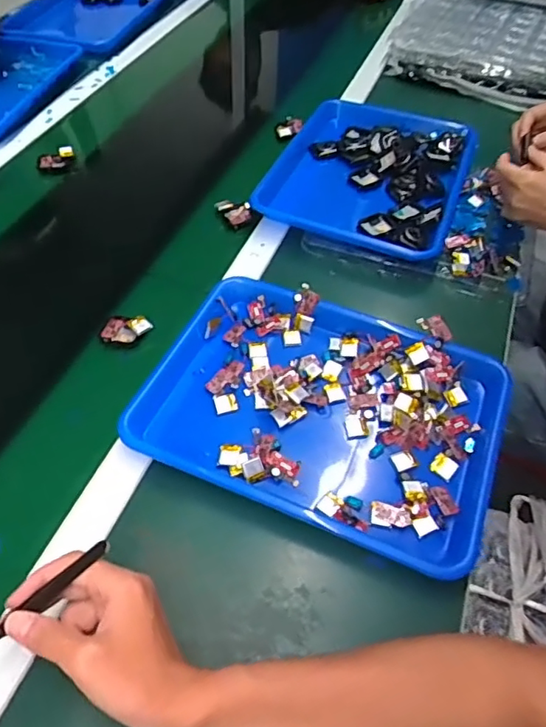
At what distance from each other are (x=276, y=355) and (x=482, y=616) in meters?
0.44

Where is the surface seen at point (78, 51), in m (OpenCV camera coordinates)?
(-0.352, -0.565, 1.032)

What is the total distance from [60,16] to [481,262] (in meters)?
1.03

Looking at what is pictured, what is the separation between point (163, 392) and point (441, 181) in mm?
489

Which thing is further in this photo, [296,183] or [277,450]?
[296,183]

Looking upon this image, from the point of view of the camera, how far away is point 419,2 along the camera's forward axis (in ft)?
3.81

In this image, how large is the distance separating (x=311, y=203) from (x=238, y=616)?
1.696 ft

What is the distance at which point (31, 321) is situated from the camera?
1260mm

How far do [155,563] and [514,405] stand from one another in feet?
1.84

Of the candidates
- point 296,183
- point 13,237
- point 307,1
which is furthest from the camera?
point 307,1

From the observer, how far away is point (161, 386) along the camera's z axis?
1.864 feet

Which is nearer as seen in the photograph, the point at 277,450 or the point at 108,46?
the point at 277,450

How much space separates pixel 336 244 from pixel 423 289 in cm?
12.1

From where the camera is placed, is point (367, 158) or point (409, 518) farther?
point (367, 158)

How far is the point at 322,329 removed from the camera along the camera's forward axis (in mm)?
628

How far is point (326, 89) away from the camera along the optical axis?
3.392ft

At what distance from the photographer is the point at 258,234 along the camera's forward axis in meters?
0.74

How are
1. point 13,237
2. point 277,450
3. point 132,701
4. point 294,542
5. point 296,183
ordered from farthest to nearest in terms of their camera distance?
point 13,237 → point 296,183 → point 277,450 → point 294,542 → point 132,701

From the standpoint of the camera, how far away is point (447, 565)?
0.45 m

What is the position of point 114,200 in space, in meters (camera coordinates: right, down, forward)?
(-0.366, -0.378, 1.320)

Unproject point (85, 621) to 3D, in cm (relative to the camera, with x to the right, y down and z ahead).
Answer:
(-13.2, 18.3, 40.3)

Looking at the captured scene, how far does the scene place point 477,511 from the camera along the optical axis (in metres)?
0.48

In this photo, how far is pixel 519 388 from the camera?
2.666 ft
